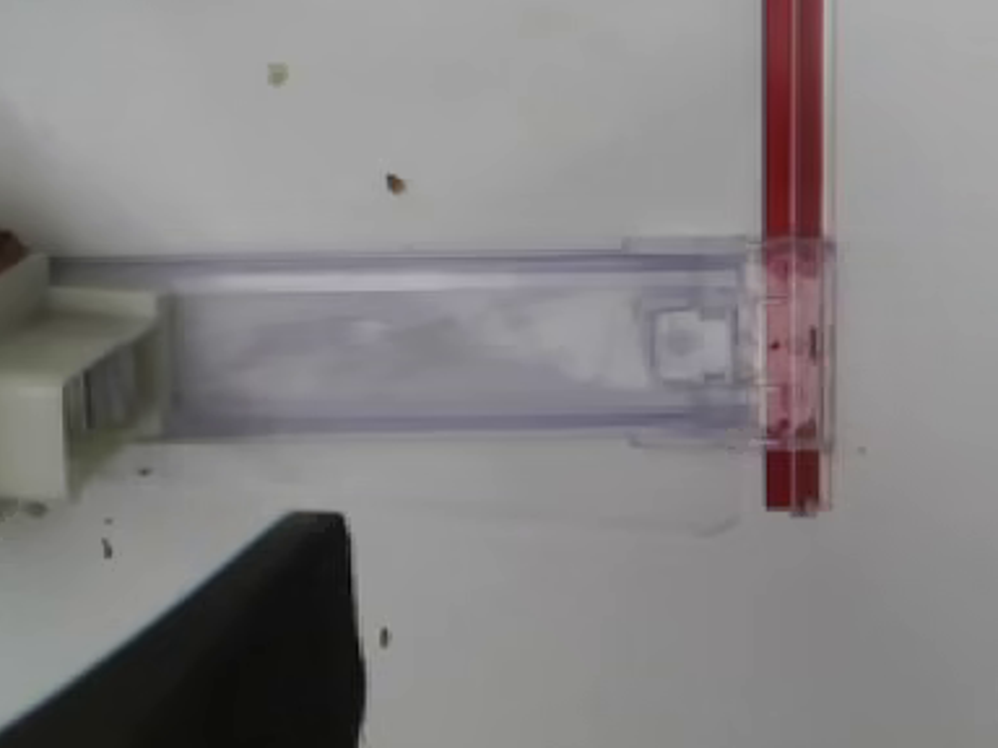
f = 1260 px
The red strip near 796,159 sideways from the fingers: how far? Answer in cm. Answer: 1.9 cm to the right
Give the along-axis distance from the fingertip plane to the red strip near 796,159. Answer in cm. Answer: 11.2 cm
